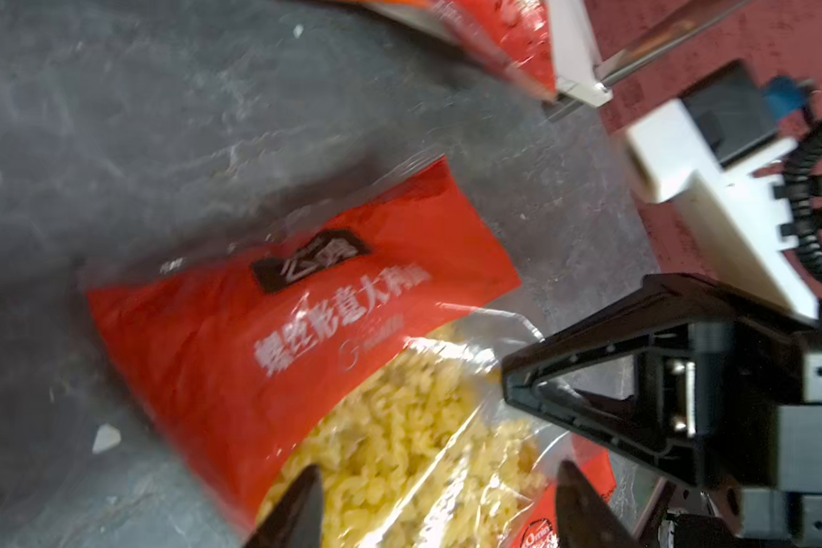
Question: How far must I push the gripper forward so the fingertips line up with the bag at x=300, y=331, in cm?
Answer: approx. 6.8 centimeters

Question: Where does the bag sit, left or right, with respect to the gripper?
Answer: left

